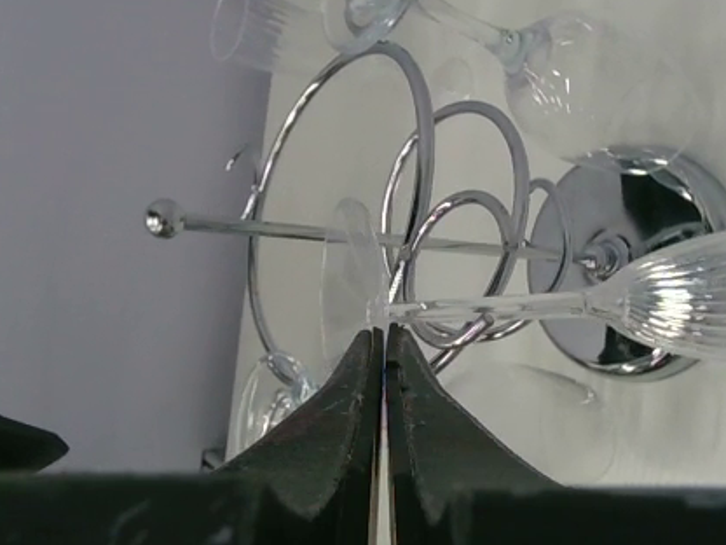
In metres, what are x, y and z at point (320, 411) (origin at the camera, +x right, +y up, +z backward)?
(-0.006, -0.019, -0.097)

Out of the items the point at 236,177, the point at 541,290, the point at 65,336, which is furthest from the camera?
the point at 236,177

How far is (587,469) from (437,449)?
0.40 m

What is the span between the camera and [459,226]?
55.7cm

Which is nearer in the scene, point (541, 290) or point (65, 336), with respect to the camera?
point (541, 290)

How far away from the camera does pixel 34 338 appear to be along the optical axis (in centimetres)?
80.0

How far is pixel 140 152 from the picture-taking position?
84.1 cm

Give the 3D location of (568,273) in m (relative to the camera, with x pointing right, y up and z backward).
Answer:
(0.135, -0.001, -0.442)

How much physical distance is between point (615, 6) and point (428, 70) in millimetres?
194

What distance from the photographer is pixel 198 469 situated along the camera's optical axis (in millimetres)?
930

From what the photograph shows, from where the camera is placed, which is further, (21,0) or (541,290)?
(21,0)

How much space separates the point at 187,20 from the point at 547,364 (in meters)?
0.64

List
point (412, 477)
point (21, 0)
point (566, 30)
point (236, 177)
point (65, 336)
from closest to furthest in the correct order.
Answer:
point (412, 477)
point (566, 30)
point (21, 0)
point (65, 336)
point (236, 177)

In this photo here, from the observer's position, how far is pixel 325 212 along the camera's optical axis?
0.73m

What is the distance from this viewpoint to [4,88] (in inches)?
29.67

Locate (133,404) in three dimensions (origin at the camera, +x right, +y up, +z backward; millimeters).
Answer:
(-284, -163, -873)

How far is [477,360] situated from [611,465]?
5.36 inches

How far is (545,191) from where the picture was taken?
1.553 ft

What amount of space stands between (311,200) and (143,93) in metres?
0.26

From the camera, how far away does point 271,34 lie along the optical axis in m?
0.48

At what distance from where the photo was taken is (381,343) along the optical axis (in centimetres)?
13.2

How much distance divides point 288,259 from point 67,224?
261mm

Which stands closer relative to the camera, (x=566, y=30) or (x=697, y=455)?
(x=566, y=30)
